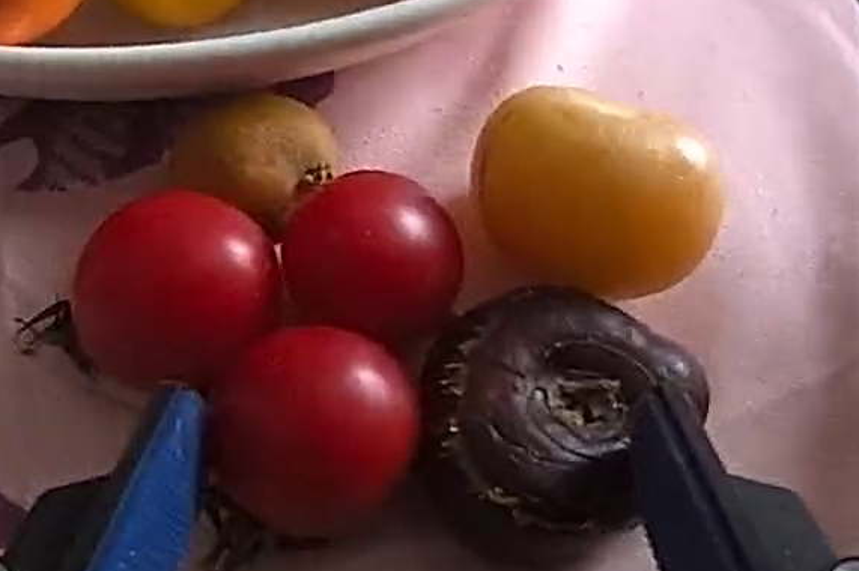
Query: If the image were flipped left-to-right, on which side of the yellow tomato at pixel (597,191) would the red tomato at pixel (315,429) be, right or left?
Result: right
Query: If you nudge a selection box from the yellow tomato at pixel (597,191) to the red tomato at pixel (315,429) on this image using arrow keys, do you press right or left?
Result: left
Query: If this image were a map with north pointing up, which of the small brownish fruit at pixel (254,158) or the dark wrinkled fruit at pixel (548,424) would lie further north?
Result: the small brownish fruit
